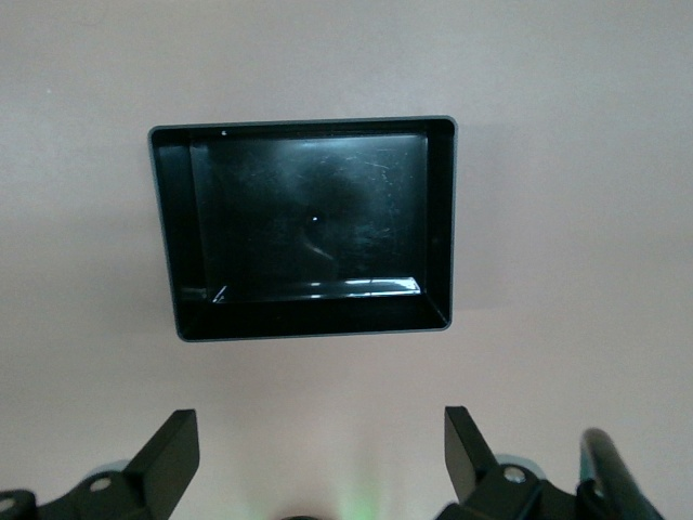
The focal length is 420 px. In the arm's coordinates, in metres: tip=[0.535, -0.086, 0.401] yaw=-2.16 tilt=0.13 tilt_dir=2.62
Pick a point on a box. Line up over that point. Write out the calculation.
Box: pixel (315, 315)
Where the gripper would land: (334, 230)
Offset right in the picture ≈ -0.027 m
Offset up in the picture ≈ -0.100 m
Picture right, in the arm's axes = (cos(yaw), sin(yaw)) = (cos(-2.16), sin(-2.16)) = (-0.556, -0.831)
Picture up, in the arm's axes = (-sin(yaw), cos(yaw)) = (0.831, -0.556)
Move = offset right × picture right + offset up × picture up = -0.027 × (-0.556, -0.831) + (-0.100) × (0.831, -0.556) = (-0.068, 0.078) m
Goal = tip + move = (0.535, -0.086) + (-0.068, 0.078) = (0.467, -0.008) m
Distance to move = √((-0.068)² + 0.078²) = 0.103 m
Already lined up (within 0.02 m)? 0.103 ≥ 0.02, so no
